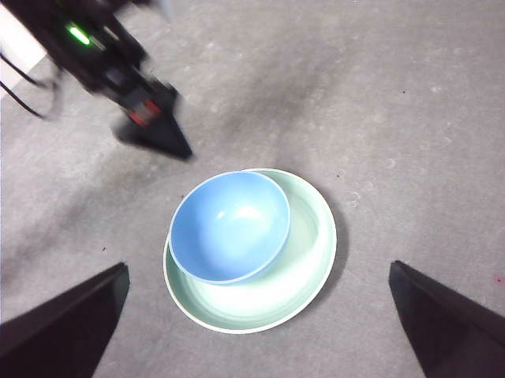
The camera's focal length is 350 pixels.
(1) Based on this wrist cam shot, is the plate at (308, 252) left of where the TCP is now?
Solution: No.
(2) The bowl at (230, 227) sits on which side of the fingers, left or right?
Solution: The bowl at (230, 227) lies to the gripper's left.
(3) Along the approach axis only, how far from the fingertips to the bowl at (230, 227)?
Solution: Only counting the approach direction, the bowl at (230, 227) is forward of the fingertip plane by 11.4 in.
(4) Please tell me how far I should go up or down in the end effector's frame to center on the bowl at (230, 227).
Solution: The up/down offset of the bowl at (230, 227) from the tool axis, in the end effector's frame, is 5.2 in down.
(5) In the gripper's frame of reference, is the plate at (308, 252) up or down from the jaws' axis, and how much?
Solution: The gripper's vertical error to the plate at (308, 252), expressed in its own frame, is 5.5 in down.
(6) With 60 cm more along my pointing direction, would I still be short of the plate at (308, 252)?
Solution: No.
